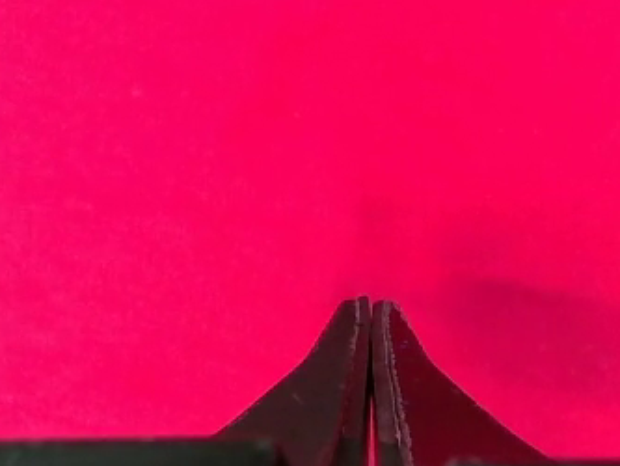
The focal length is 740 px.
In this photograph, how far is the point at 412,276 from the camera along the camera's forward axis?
0.595 ft

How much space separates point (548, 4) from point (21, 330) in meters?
0.163

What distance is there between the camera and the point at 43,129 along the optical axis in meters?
0.194

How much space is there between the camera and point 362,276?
184mm

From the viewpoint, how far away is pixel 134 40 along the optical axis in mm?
183

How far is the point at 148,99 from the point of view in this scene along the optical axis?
186 mm

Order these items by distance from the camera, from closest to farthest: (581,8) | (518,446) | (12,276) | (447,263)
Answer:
(518,446), (581,8), (447,263), (12,276)

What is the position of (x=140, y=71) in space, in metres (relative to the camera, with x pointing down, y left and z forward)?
(-0.040, 0.041, 0.184)

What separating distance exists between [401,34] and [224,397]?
4.19 inches

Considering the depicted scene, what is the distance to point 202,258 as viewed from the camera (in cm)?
19.3

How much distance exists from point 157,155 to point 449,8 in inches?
3.17

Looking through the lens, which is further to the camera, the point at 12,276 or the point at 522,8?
the point at 12,276

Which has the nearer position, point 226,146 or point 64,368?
point 226,146

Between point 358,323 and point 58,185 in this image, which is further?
point 58,185

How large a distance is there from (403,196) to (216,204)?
0.155 ft

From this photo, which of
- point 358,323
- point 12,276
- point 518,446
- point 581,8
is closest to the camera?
point 518,446

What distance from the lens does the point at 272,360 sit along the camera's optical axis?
0.643ft

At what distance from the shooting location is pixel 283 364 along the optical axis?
0.196 metres

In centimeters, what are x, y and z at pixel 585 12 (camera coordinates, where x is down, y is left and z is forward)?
(-4.9, -6.1, 15.6)

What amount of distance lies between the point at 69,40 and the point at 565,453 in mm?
163

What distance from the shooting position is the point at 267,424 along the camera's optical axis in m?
0.087

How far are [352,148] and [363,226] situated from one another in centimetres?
1.9

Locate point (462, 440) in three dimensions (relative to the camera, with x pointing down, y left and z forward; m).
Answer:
(0.023, -0.017, 0.080)
